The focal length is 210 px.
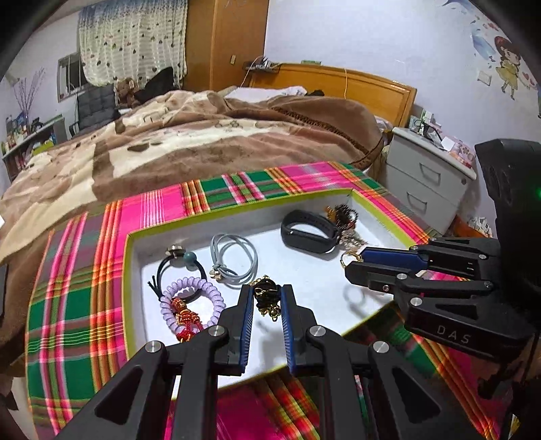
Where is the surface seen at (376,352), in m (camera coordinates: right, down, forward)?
(0.040, 0.043, 0.060)

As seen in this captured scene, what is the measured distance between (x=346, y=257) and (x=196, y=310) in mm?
135

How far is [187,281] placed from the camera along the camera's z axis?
0.16 meters

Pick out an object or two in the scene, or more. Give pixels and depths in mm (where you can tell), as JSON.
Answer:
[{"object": "gold ring", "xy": [350, 257]}, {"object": "purple coil tie", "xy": [191, 298]}, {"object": "white tray", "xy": [304, 270], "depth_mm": 197}, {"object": "grey hair tie", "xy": [234, 259]}, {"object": "red knot charm", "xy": [184, 316], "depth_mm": 139}, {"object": "nightstand", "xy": [425, 176], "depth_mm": 641}]

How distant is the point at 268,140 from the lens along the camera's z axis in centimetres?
64.7

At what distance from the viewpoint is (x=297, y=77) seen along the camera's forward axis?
1268 mm

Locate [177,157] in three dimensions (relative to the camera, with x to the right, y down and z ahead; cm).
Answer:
(-24.8, -21.6, 50.3)

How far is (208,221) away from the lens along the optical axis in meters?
0.20

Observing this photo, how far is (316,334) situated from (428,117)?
1324 millimetres

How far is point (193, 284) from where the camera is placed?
16.5 centimetres

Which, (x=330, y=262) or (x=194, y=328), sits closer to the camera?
(x=194, y=328)

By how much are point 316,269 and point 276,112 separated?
0.88 meters

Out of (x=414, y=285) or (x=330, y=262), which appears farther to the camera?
(x=330, y=262)

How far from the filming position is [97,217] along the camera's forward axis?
9.01 inches

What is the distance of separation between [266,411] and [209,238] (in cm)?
16.9

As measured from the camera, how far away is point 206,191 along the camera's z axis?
0.941 ft

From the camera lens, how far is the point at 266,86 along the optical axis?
1.50m

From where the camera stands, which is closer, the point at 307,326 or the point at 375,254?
the point at 307,326
